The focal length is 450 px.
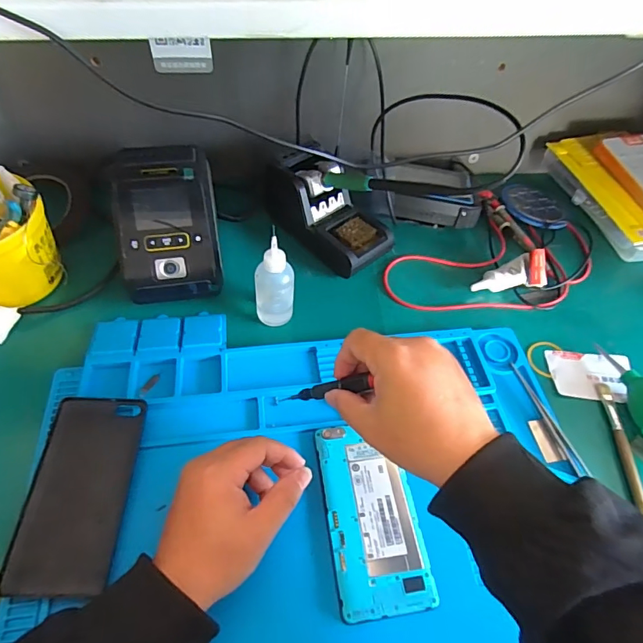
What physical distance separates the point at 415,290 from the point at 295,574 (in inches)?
12.11

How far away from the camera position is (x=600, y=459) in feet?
1.29

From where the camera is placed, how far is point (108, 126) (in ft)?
1.64

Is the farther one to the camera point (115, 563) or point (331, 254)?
point (331, 254)

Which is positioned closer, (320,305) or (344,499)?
(344,499)

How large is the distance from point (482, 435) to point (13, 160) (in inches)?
23.20

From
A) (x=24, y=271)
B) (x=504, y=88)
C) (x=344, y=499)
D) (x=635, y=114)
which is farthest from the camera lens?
(x=635, y=114)

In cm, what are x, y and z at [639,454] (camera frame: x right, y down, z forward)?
(28.5, 11.9, 40.0)

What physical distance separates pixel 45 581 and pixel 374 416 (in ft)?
0.83

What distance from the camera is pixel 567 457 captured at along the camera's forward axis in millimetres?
389

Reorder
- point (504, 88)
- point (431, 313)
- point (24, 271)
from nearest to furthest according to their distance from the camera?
point (24, 271) < point (431, 313) < point (504, 88)

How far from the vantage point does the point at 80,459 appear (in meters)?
0.35

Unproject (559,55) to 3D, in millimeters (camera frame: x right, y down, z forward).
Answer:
(266, -298, 500)

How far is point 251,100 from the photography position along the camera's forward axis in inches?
20.29

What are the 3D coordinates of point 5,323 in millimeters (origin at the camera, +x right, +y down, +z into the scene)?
(-297, 2, 420)

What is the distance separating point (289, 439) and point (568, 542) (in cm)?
23.2

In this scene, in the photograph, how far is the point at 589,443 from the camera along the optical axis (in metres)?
0.40

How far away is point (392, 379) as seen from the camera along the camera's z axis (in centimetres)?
26.3

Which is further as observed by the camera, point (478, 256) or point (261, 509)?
point (478, 256)

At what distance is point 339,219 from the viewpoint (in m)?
0.51

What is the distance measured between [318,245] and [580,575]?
382mm

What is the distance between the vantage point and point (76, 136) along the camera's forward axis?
0.50 metres

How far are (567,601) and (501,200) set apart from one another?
0.50 meters
